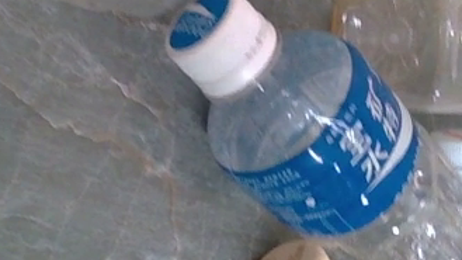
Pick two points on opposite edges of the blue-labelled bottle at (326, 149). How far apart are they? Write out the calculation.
Actual span ≈ 5.7 cm
Edge pixels: (268, 208), (387, 89)
Apparent span = sqrt((387 - 268)^2 + (208 - 89)^2) = 168 px
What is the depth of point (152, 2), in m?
0.148
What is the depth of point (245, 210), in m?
0.231
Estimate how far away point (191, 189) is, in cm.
21.5
